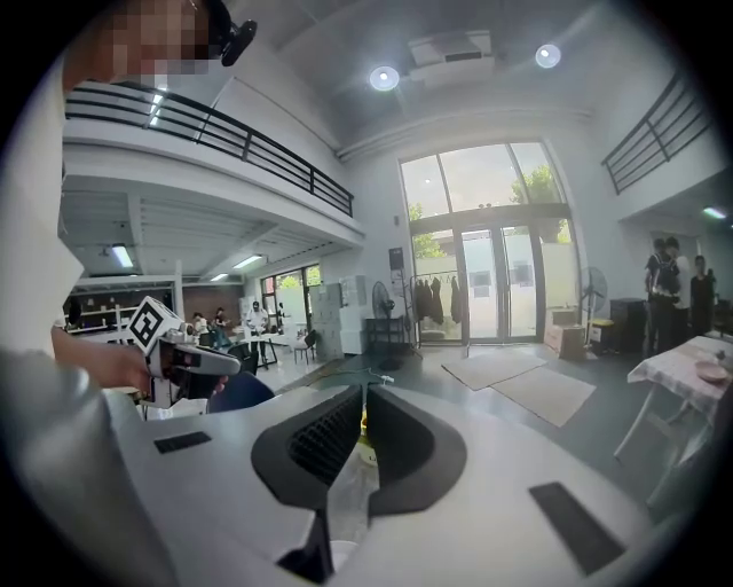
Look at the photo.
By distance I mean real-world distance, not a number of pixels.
> need distance point (307, 237) to point (209, 312)
Tell me briefly.
The 3D distance between point (307, 237) and point (209, 312) comes to 13.0 ft.
> need distance point (375, 171) to point (431, 295)
Tell me briefly.
The 3D distance between point (375, 171) and point (431, 295) comes to 10.4 ft.
> need distance point (459, 375) to point (317, 292)
Tell me briefly.
The 3D distance between point (459, 375) and point (317, 292) comes to 10.7 ft.
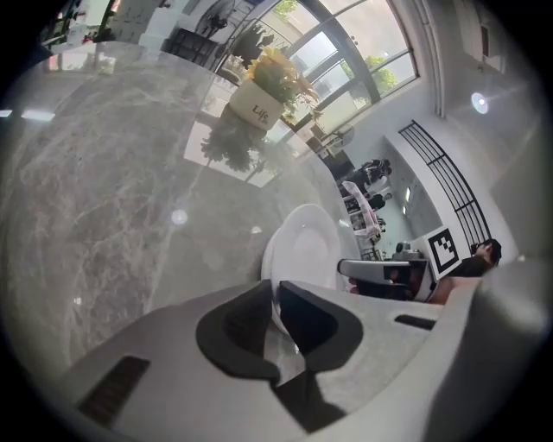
> need distance point (193, 139) to point (381, 236)
Tell me briefly.
The 3D distance between point (193, 139) and point (381, 236) comes to 21.5 ft.
> need distance point (320, 192) to point (219, 117)
Tell me briefly.
The 3D distance between point (320, 192) and point (219, 117) comes to 1.0 ft.
> need distance point (163, 169) to point (307, 187)
Tell me briefly.
The 3D distance between point (163, 169) and point (307, 187) comes to 0.9 ft.
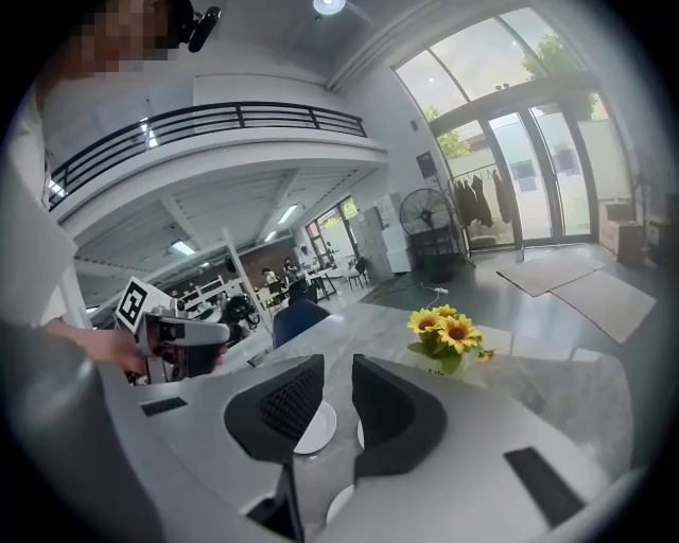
> need distance point (353, 158) to point (299, 206)
Tell me briefly.
The 3D distance between point (353, 158) and point (299, 206) comes to 6.3 ft.
> need distance point (406, 276) to point (305, 322)
Tell me briefly.
The 3D distance between point (406, 276) and point (305, 322) comes to 8.6 ft.
> need distance point (469, 313) to point (332, 417)
Tell me briefly.
The 3D distance between point (469, 313) and point (332, 417) comes to 5.6 ft.
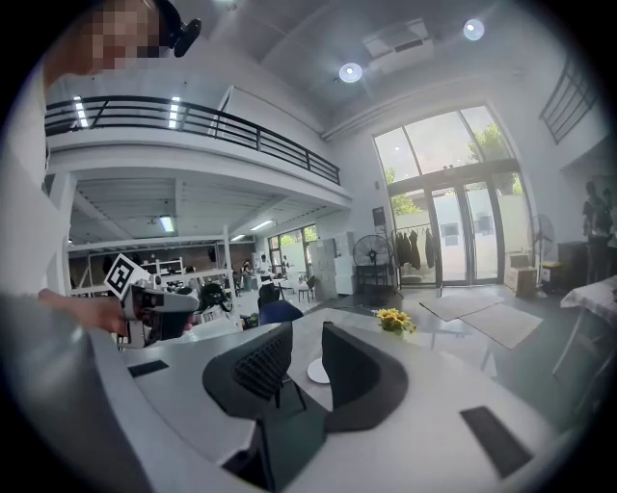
> need distance point (324, 130) to point (409, 239)
Tell me briefly.
The 3D distance between point (324, 130) and point (409, 239) comes to 12.9 ft.
> need distance point (414, 248) to point (400, 237)
Tell me briefly.
The 3D distance between point (414, 248) and point (400, 237) comes to 1.4 ft.
> need distance point (342, 301) to point (244, 243)
Tell me briefly.
The 3D distance between point (342, 301) and point (244, 243) comes to 12.9 ft.
